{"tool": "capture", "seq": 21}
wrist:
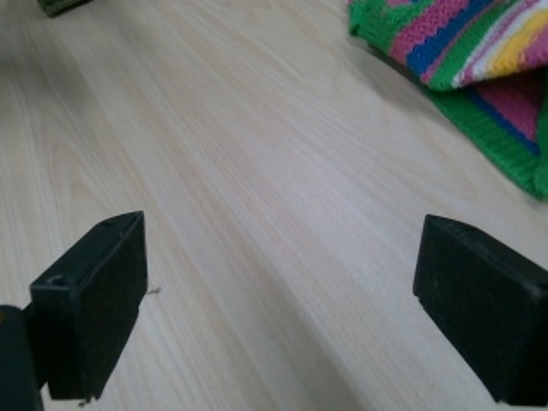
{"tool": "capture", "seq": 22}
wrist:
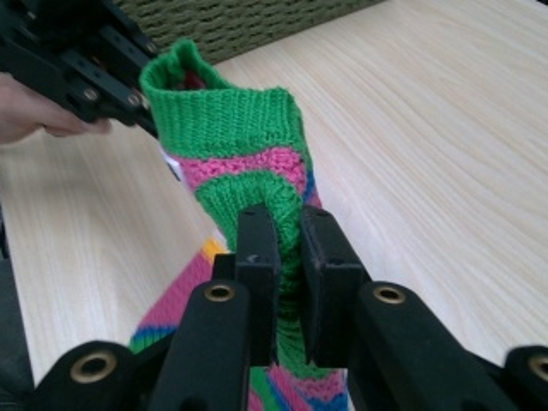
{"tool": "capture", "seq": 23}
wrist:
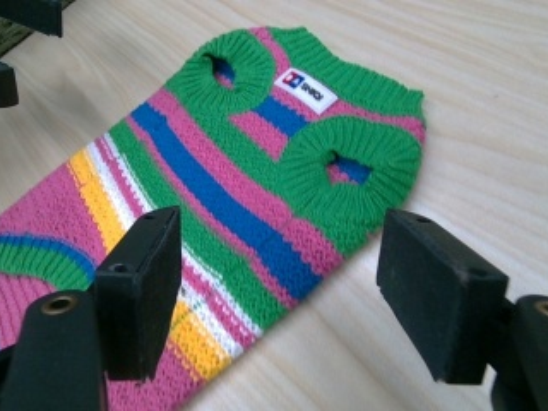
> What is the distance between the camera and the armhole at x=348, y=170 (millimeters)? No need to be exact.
About 187mm.
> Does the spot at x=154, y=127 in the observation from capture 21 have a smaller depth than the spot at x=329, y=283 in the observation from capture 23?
No.
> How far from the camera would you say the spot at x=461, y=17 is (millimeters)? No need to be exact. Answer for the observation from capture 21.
About 206mm.
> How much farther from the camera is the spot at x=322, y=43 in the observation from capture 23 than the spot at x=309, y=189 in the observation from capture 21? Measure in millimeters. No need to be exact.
34mm.
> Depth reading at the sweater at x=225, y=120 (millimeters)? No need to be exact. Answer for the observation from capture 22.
About 119mm.
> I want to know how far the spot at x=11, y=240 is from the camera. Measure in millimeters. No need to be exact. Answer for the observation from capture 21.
About 202mm.
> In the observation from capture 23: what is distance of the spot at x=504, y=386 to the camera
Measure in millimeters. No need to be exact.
About 66mm.
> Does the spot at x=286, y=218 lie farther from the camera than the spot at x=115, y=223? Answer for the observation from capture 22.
No.
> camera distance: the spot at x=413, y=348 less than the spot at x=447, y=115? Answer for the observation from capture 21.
Yes.
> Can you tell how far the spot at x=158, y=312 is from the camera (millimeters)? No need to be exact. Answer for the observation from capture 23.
About 78mm.
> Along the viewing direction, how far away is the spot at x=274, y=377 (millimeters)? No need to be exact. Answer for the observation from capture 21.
About 153mm.
